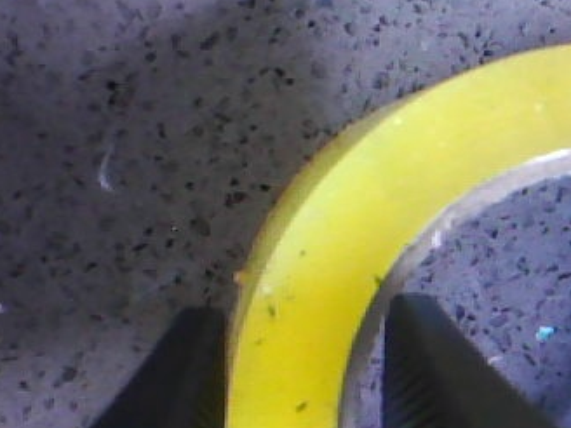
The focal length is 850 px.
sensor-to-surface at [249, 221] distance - 170 millimetres.
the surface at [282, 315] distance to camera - 120 millimetres.
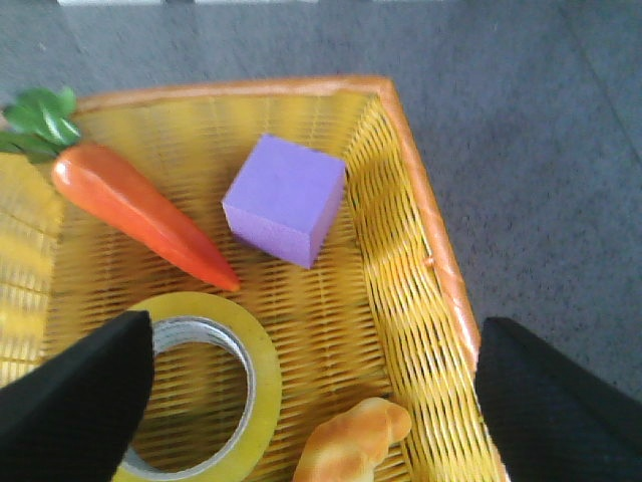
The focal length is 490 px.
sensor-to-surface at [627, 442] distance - 67 millimetres.
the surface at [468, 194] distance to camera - 395 millimetres.
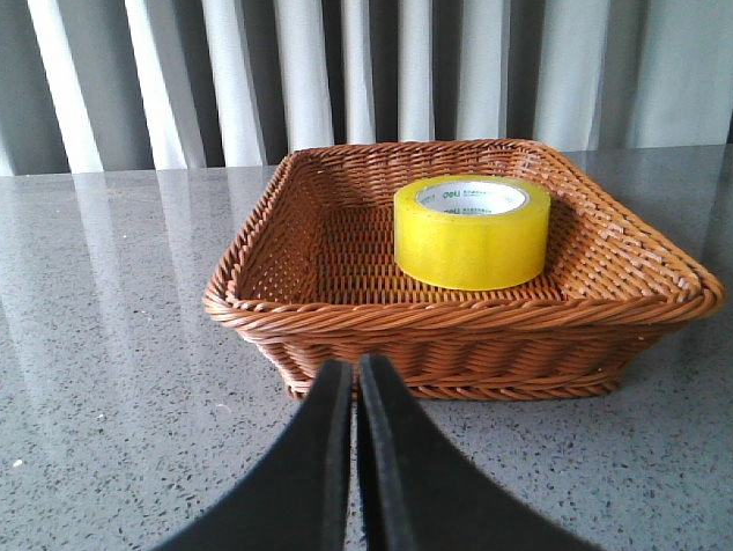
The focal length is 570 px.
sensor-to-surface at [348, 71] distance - 728 millimetres.
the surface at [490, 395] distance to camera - 293 millimetres.
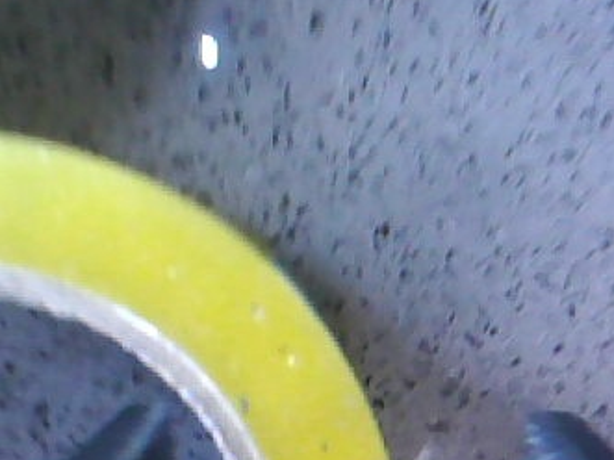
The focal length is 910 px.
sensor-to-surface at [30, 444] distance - 164 millimetres.
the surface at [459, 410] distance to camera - 170 millimetres.
